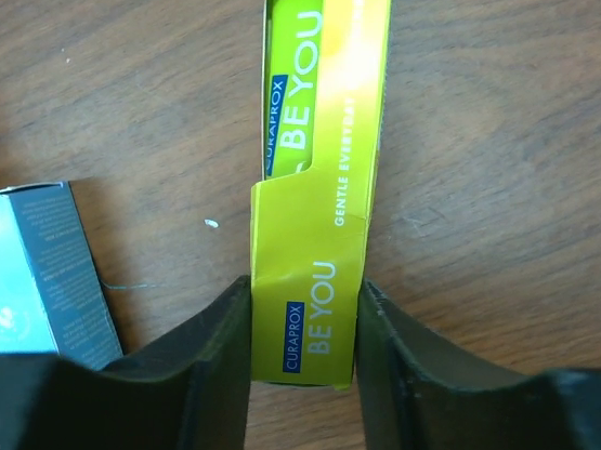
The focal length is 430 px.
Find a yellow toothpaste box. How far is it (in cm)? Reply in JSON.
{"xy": [327, 16], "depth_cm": 11.2}
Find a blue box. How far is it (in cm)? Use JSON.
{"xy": [26, 287], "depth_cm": 13.9}
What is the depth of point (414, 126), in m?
0.150
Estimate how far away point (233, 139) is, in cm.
15.5
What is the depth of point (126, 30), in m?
0.149
